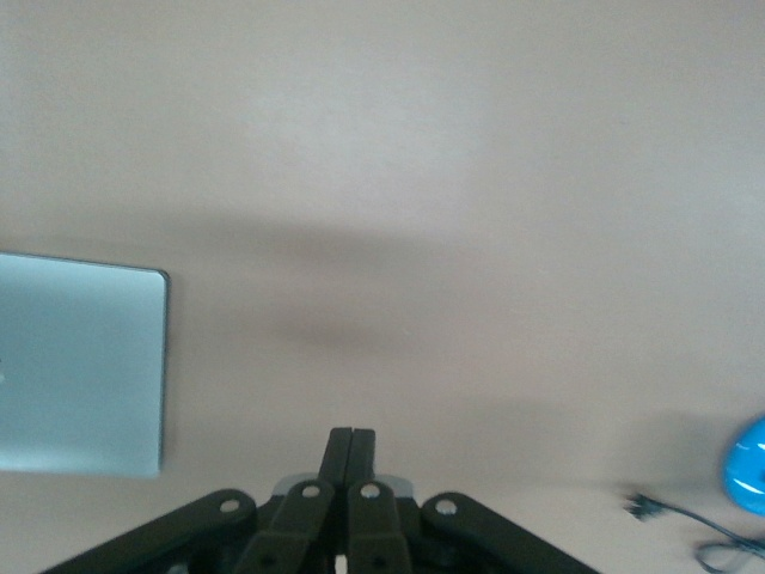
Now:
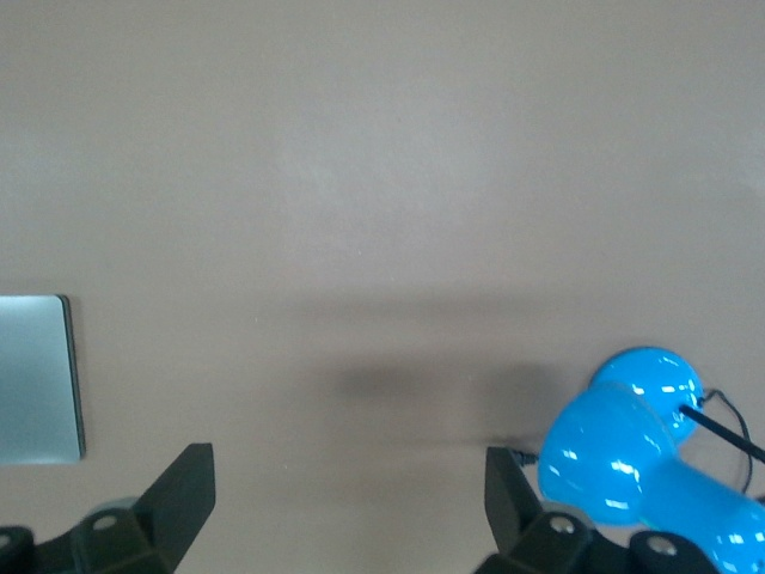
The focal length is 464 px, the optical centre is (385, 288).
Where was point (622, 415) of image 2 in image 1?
out of view
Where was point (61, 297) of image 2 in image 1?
[162, 273]
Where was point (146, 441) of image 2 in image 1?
[243, 457]
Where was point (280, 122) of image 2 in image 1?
[485, 100]
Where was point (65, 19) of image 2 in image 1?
out of view
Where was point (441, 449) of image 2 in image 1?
[571, 488]
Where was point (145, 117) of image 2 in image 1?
[316, 58]
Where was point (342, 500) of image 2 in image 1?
hidden
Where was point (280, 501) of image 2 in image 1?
hidden
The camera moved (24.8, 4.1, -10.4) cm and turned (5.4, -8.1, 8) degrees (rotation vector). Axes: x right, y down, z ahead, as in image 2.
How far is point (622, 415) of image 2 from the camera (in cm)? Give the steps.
Same point in image 1: out of view, so can't triangulate
Estimated depth ≈ 34.0 cm
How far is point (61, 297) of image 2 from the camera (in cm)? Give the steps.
Same point in image 1: (162, 273)
Lens distortion: small
Without the rotation = (162, 273) rotated by (-5.4, 8.1, -8) degrees = (240, 342)
Shift in x = 240 - 61 = 179 px
Pixels from centre = 240 - 385 = -145 px
Depth = (focal length × move right - pixels from centre × move ahead) / shift = (464 × 24.8 - (-145) × (-10.4)) / 179 = (11507.2 - 1508) / 179 = 9999.2 / 179 = 55.9 cm
